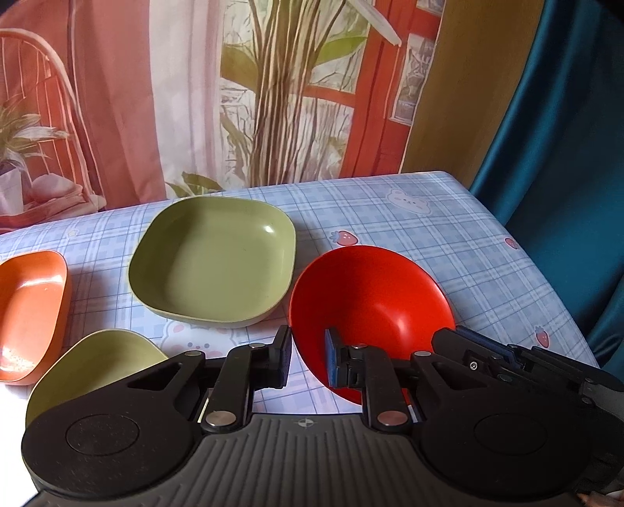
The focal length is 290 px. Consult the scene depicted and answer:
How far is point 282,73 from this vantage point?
0.332 m

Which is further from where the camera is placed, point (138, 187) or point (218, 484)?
point (138, 187)

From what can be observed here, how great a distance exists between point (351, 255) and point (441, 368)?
0.143 m

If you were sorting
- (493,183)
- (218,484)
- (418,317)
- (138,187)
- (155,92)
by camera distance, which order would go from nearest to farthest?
(218,484)
(418,317)
(155,92)
(138,187)
(493,183)

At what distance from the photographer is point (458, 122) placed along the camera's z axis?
0.465 meters

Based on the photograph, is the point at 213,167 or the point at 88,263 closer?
the point at 88,263

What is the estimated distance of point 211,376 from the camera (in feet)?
0.285

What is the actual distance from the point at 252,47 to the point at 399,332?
37.1 cm

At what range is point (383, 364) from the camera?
8.8 centimetres

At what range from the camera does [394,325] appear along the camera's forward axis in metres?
0.220

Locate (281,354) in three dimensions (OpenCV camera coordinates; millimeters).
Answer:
(-9, 34, 105)

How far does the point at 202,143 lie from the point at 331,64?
0.722 ft

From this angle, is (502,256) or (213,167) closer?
(502,256)

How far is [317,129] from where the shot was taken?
40.8 cm

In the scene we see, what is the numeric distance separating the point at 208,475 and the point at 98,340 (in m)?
0.198

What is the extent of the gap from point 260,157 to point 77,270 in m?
0.311

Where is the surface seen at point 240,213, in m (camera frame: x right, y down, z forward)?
(-0.072, -0.053, 0.308)

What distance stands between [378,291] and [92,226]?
34.4cm

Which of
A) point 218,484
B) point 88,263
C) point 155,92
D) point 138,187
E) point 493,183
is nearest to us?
point 218,484

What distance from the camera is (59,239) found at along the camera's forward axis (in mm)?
273

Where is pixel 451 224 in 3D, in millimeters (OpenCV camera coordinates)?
(207, -55, 379)

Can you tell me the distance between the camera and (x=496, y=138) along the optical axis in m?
0.492

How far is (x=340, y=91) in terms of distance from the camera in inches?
14.43
